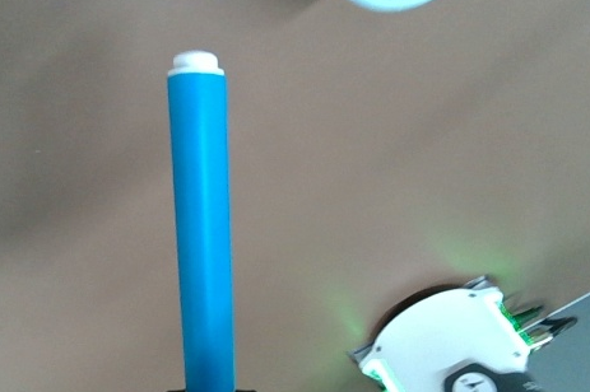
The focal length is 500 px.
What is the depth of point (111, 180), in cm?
33.9
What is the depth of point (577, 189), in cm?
50.9
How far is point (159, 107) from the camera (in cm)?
31.3
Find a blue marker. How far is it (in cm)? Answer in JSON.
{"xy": [198, 105], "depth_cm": 12.2}
